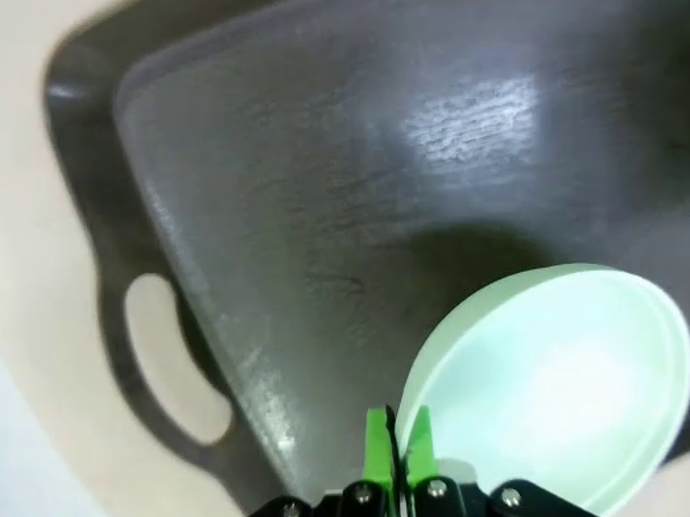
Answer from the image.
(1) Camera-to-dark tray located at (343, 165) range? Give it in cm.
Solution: approx. 18cm
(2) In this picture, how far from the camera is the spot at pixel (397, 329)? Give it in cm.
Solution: approx. 20cm
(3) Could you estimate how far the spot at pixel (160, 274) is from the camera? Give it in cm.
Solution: approx. 19cm
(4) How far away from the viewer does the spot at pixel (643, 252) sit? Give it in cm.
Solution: approx. 20cm
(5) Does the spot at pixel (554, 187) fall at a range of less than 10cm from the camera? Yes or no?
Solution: no
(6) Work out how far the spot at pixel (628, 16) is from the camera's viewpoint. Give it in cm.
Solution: approx. 16cm
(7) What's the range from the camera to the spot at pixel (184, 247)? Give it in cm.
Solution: approx. 19cm
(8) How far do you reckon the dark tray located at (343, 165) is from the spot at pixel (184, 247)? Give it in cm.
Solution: approx. 7cm
